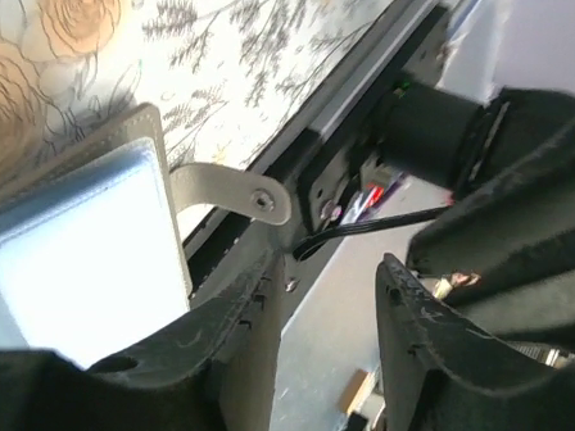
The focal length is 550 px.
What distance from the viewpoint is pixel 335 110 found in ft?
1.05

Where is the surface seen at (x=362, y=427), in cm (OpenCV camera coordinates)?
(9.8, 27.5, 71.8)

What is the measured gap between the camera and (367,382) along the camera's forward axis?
689 millimetres

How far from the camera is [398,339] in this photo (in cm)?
9.3

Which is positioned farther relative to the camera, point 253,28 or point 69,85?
point 253,28

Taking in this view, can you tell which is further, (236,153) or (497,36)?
(497,36)

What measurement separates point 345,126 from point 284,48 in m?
0.09

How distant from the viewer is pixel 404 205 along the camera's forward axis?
0.51m

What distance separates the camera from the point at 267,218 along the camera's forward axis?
0.725ft

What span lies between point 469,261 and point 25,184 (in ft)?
0.40

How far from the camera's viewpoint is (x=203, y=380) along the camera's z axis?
67mm

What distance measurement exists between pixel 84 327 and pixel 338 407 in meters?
0.50

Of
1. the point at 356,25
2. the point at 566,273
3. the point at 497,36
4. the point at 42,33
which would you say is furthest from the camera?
the point at 497,36

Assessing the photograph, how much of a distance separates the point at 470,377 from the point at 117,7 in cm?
14.9

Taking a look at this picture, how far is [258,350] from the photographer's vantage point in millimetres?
98

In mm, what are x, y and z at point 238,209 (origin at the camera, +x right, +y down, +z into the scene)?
(-19, -2, 226)

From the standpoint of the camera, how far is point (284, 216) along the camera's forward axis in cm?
21.5

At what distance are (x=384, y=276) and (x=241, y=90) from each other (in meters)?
0.14

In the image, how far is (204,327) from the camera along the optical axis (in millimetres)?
93

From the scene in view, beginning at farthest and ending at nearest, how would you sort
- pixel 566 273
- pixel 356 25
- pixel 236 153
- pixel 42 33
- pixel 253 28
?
pixel 356 25 → pixel 236 153 → pixel 253 28 → pixel 42 33 → pixel 566 273

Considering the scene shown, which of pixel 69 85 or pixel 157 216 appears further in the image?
pixel 157 216

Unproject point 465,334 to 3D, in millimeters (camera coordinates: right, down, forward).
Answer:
(29, 19, 88)
